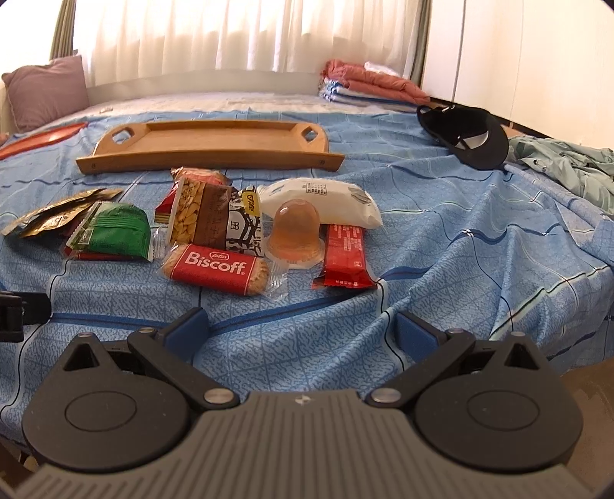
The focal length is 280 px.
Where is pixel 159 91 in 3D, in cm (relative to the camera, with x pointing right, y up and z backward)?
(-87.3, 92.9, -139.2)

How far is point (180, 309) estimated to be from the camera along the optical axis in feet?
0.48

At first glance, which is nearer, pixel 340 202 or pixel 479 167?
pixel 340 202

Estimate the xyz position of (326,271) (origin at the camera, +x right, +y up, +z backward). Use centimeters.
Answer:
(1.3, -1.6, -16.5)

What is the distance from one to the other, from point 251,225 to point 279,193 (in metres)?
0.04

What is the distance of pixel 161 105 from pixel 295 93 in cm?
86.0

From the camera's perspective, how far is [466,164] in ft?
1.75

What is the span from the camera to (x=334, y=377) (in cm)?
11.4

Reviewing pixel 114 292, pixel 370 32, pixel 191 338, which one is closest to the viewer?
pixel 191 338

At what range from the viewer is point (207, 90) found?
1.46 meters

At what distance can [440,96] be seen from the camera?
1.26m

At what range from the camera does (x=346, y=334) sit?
0.460 ft

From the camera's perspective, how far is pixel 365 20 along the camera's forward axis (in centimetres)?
135.9

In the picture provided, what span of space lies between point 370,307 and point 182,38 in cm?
180.8

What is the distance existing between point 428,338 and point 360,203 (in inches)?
5.74

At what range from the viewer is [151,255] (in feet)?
0.57
